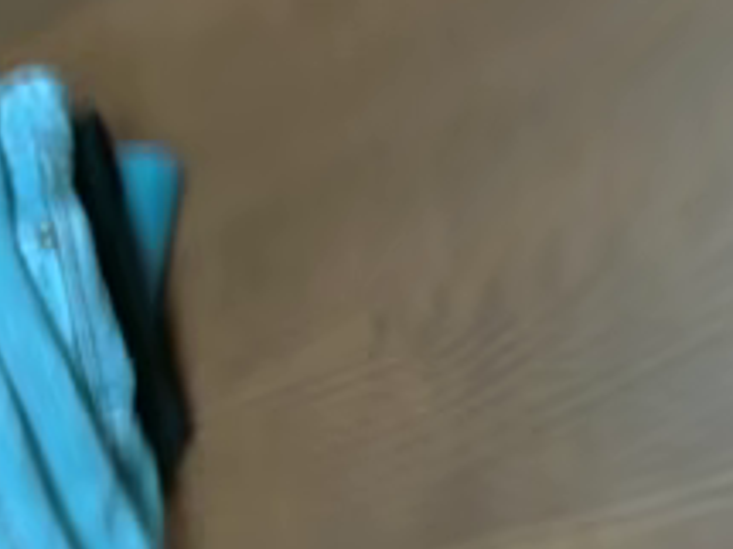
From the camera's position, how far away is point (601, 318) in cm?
50.2

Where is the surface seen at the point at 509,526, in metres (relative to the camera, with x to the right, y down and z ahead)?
(0.066, 0.115, 0.502)

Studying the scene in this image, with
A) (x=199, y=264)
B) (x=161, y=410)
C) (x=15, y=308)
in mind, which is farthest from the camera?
(x=199, y=264)

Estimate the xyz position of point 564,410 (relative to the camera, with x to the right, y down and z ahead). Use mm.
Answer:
(91, 63, 501)

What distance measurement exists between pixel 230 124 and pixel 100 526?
227mm

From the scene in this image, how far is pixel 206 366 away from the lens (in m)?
0.599

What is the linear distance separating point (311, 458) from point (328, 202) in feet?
0.429

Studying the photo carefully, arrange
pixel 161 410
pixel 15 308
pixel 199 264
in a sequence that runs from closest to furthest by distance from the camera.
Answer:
pixel 15 308 < pixel 161 410 < pixel 199 264

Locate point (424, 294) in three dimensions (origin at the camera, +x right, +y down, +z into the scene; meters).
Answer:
(0.030, 0.010, 0.547)

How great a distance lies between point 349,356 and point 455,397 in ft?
0.203

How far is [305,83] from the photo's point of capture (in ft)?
1.992

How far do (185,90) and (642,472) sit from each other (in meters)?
0.336

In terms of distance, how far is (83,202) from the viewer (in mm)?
576

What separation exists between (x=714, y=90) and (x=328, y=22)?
217 millimetres

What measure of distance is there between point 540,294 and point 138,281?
0.680 ft

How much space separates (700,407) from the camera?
1.549 ft

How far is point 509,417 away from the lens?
513mm

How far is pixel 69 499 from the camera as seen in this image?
51.8cm

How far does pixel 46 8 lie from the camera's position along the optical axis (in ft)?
2.309

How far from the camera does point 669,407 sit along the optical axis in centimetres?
47.9

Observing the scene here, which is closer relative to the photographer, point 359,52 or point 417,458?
point 417,458

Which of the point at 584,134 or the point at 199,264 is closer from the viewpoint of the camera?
the point at 584,134
